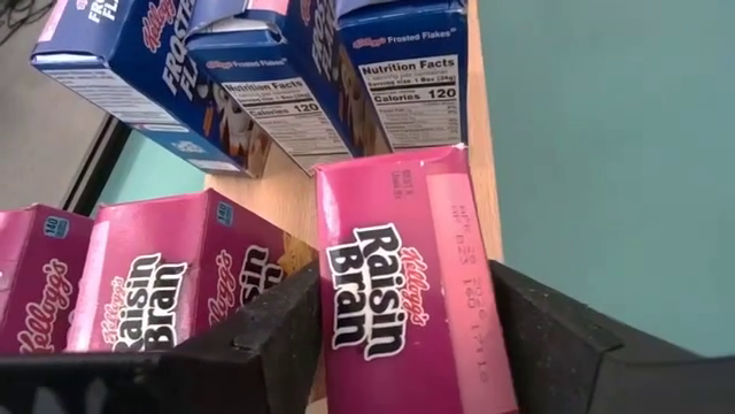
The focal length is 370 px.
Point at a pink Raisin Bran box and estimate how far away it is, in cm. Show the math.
Position in the image: (417, 360)
Endpoints: (322, 296), (489, 278)
Apparent span = sqrt((489 - 322)**2 + (296 - 278)**2) = 168 px
Real span ~ 4.0 cm
Distance from the camera = focal length * real span / apparent span = 370 * 4.0 / 168 = 8.8 cm
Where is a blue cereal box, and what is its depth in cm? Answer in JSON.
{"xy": [402, 35], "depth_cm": 12.3}
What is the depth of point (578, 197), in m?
0.24
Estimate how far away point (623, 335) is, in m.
0.06
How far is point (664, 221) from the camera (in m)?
0.23
